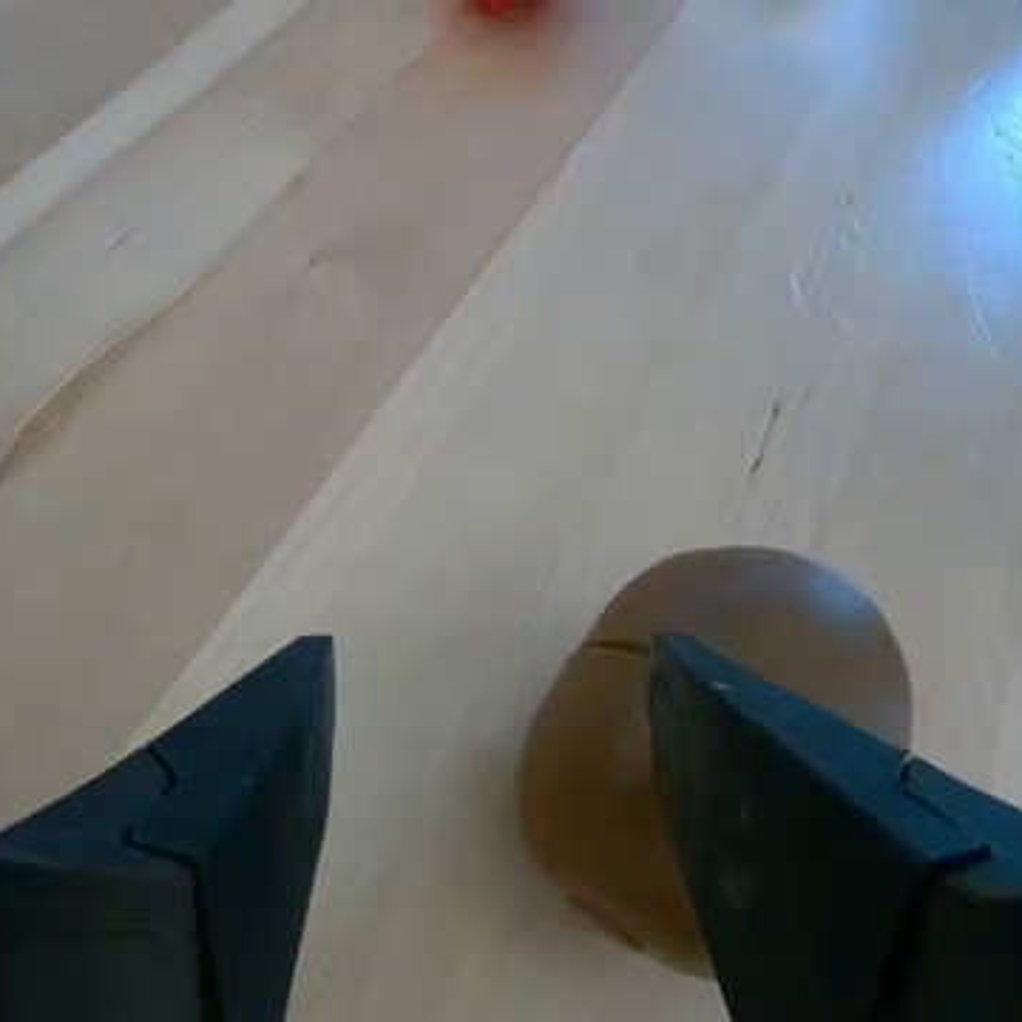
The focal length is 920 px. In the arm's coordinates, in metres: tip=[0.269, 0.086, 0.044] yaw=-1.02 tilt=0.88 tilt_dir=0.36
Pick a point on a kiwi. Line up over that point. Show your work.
Kiwi: pixel (600, 782)
Going straight down, the gripper lands at: (381, 778)
Error right in the image ≈ 0.024 m
Error up in the image ≈ -0.007 m
Image right, in the arm's axes = (cos(yaw), sin(yaw)) = (cos(-1.02), sin(-1.02)) = (0.523, -0.852)
Image up, in the arm's axes = (-sin(yaw), cos(yaw)) = (0.852, 0.523)
Move = error right * image right + error up * image up = 0.024 * (0.523, -0.852) + (-0.007) * (0.852, 0.523) = (0.007, -0.024) m
Target = tip + move = (0.269, 0.086) + (0.007, -0.024) = (0.276, 0.062) m
Distance to move = sqrt(0.007^2 + (-0.024)^2) = 0.025 m
Lined up already (within 0.02 m)? 0.025 >= 0.02, so no
